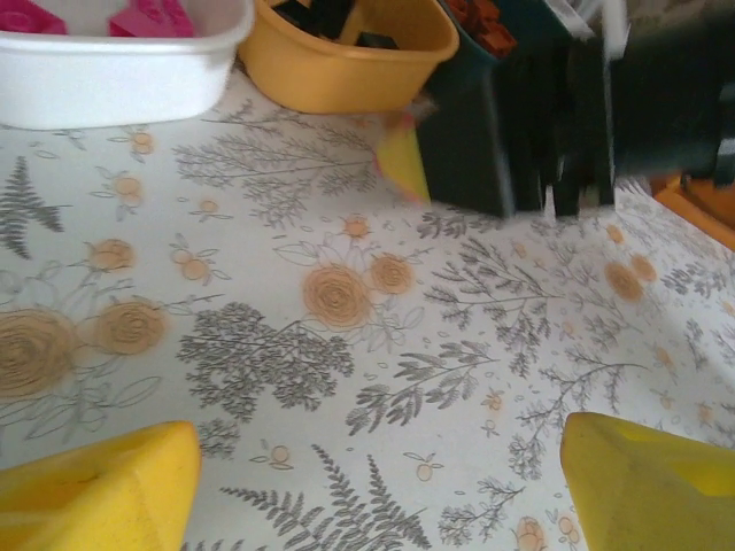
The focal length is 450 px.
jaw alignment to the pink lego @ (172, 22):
left: 13.2 centimeters and up: 9.5 centimeters
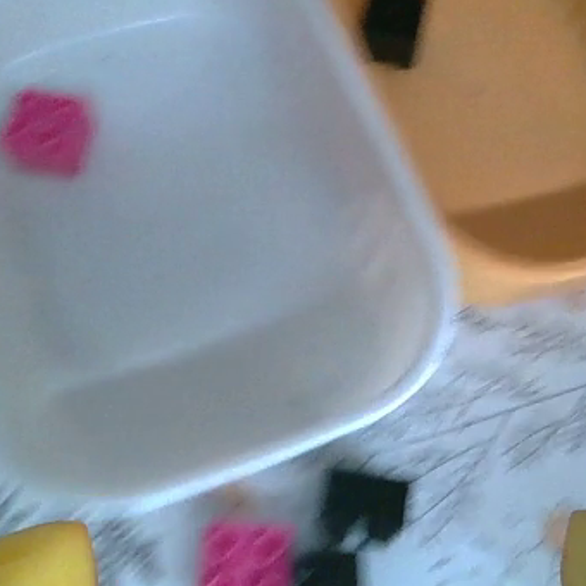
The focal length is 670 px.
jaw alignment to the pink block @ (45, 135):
left: 11.6 centimeters and up: 1.3 centimeters
